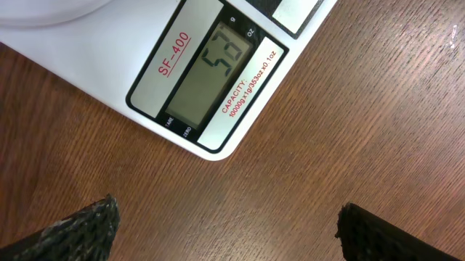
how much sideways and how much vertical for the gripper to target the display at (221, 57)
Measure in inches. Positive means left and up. [0.2, 2.1]
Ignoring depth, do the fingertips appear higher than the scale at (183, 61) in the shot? no
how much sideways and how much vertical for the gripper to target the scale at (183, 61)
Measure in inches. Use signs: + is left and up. [0.9, 2.0]
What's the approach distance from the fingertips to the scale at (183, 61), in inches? 1.9
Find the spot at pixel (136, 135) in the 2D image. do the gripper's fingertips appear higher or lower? lower
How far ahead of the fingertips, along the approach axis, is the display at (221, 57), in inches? 2.0
